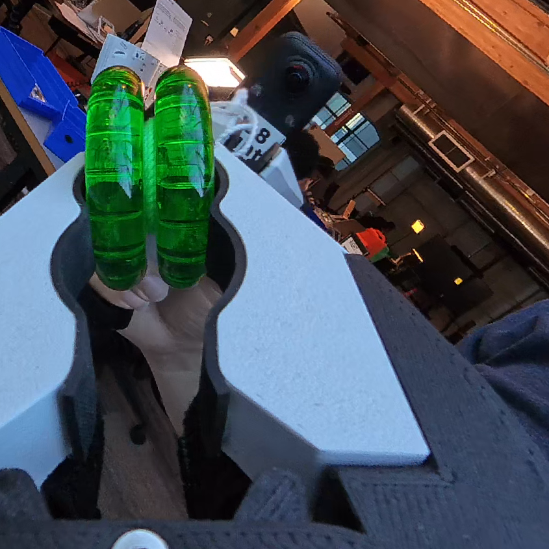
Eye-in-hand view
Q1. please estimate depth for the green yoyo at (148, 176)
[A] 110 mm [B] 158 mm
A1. A

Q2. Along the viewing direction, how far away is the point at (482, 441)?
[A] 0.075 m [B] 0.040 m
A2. A

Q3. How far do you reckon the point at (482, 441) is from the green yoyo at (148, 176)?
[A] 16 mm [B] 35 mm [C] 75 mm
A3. C

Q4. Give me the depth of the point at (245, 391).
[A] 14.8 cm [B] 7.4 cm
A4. B

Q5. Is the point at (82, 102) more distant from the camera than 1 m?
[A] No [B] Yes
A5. B

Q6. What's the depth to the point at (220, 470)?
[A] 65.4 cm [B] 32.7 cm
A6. B

